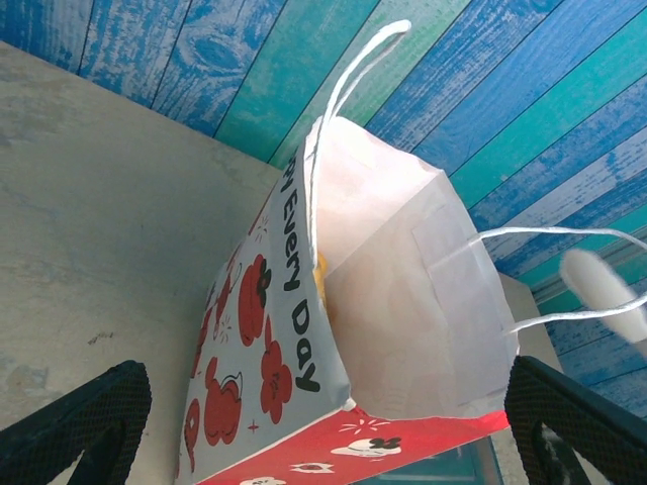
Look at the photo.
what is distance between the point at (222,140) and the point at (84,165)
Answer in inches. 8.6
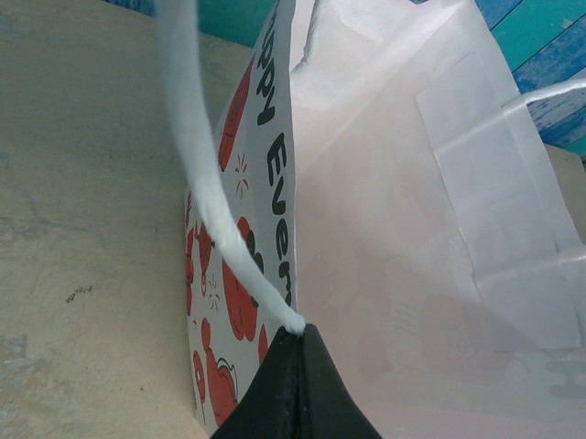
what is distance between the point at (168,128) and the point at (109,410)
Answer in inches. 10.7
